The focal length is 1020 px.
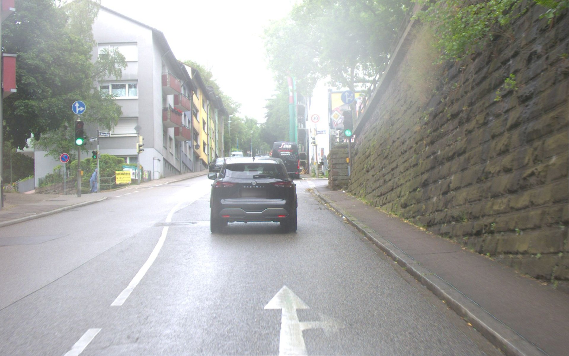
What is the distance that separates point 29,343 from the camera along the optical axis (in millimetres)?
8855

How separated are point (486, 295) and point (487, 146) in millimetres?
5410

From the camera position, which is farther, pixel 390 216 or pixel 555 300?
pixel 390 216

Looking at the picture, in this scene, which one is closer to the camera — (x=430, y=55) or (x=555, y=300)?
(x=555, y=300)

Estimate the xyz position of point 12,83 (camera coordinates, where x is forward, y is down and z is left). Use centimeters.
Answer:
(3333, -297, 885)

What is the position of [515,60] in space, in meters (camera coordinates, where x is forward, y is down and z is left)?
(14.72, -1.64, -3.38)

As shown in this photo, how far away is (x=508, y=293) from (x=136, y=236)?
11.3 metres

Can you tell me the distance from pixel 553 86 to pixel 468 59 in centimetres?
656

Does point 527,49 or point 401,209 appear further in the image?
point 401,209

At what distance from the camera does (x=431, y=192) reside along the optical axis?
21.1m

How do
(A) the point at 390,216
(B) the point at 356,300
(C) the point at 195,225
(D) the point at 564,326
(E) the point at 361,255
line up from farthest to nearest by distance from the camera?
1. (A) the point at 390,216
2. (C) the point at 195,225
3. (E) the point at 361,255
4. (B) the point at 356,300
5. (D) the point at 564,326

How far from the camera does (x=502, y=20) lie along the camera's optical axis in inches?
617

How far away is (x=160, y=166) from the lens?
2967 inches

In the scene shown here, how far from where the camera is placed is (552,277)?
434 inches

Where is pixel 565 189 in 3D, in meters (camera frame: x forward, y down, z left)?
(11.30, 0.16, -3.15)

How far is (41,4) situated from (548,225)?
40443mm

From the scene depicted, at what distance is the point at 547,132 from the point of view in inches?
489

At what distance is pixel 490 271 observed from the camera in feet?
42.7

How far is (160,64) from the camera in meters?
76.0

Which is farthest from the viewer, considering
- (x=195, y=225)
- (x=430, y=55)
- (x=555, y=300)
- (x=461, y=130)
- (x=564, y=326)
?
(x=195, y=225)

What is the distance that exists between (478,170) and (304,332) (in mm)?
7849

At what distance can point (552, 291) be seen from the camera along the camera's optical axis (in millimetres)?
10919

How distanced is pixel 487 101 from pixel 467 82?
2304mm
